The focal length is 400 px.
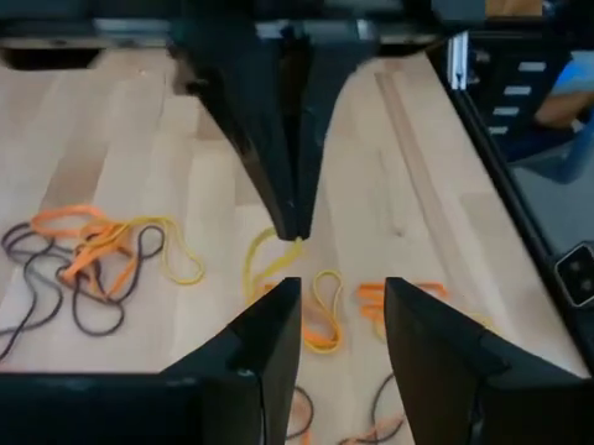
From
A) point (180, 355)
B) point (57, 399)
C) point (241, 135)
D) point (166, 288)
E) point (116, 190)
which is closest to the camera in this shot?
point (57, 399)

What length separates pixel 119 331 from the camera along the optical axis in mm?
319

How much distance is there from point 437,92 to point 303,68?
46.1cm

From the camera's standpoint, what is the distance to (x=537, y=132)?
90.1 centimetres

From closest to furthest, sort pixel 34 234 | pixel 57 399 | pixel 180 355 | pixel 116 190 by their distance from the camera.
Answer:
pixel 57 399 < pixel 180 355 < pixel 34 234 < pixel 116 190

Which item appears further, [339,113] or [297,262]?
[339,113]

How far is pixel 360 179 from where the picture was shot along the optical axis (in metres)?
0.433

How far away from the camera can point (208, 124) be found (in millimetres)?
483

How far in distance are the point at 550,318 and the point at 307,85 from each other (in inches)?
12.51

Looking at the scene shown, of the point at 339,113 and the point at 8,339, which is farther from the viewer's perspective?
the point at 339,113

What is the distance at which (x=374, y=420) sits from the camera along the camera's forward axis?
0.283m

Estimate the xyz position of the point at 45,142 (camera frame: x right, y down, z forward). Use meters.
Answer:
(-0.281, -0.089, 0.453)

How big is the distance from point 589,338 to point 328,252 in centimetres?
23.0

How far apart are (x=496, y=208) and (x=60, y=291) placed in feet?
1.392

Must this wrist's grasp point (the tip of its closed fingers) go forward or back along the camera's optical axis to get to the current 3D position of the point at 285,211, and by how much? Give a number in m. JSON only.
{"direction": "forward", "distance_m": 0.051}

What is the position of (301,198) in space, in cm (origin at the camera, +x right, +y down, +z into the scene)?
(0.2, -1.0, 16.1)

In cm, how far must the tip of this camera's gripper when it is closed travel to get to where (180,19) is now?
10.2

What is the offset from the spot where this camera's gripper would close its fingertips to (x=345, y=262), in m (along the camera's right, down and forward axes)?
(0.032, 0.016, 0.257)

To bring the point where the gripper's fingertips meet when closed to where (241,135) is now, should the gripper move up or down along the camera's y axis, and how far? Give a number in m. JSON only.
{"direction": "up", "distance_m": 0.055}

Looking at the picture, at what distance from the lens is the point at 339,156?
1.498 feet

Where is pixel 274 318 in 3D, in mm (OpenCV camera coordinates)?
(-4, 19, 78)

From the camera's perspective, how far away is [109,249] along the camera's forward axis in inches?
14.24

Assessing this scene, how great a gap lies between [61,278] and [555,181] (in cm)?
111.9

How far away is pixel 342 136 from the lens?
0.479m

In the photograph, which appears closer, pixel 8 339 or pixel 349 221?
pixel 8 339

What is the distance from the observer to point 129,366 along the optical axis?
303 millimetres

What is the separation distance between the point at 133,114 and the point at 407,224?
1.147 ft
